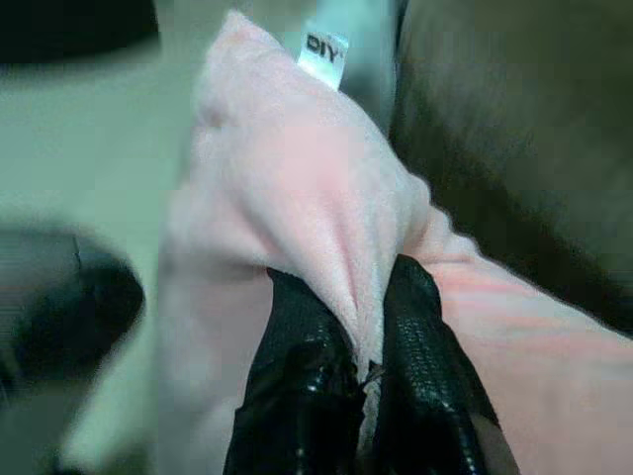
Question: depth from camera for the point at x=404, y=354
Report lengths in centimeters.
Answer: I'd say 6.0 cm.

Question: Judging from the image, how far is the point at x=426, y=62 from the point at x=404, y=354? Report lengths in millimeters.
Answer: Straight line: 304 mm.

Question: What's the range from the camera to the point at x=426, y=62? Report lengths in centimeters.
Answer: Its depth is about 31.3 cm.

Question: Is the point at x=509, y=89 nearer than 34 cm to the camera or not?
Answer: Yes

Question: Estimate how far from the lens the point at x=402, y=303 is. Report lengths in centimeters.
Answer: I'd say 6.6 cm.

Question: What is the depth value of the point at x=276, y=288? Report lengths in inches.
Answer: Roughly 3.0 in from the viewpoint.

